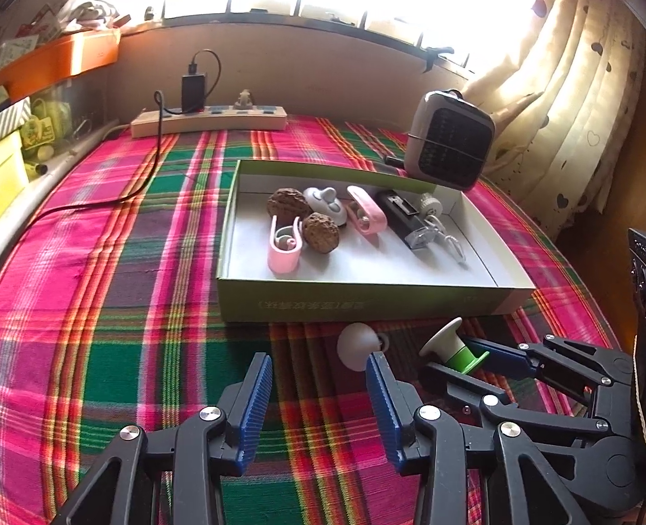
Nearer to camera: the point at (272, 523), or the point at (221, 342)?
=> The point at (272, 523).
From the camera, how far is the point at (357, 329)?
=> 5.5 inches.
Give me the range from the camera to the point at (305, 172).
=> 9.7 inches.
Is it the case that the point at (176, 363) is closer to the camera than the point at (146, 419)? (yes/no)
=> No.
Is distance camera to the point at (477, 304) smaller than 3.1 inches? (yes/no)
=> No.
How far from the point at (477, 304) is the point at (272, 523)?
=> 7.4 inches.
